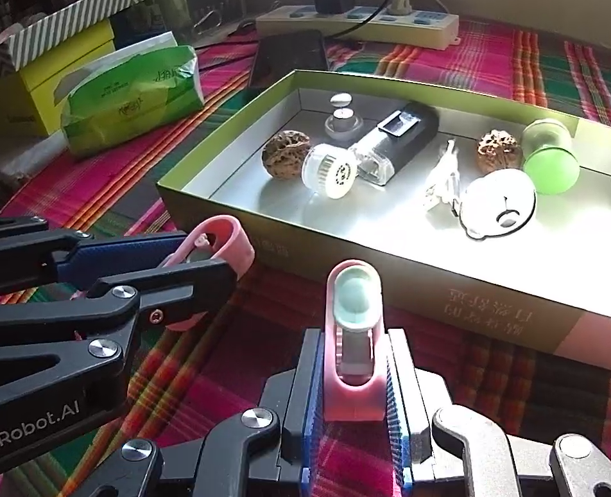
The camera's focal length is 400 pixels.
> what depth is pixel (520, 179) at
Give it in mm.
around 172 millimeters
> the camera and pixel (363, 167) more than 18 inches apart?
nope
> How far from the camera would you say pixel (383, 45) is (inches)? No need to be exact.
around 15 inches
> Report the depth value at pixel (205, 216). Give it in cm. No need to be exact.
around 19 centimeters
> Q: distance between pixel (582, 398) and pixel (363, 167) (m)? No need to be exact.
around 0.16 meters
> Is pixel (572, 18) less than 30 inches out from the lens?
yep
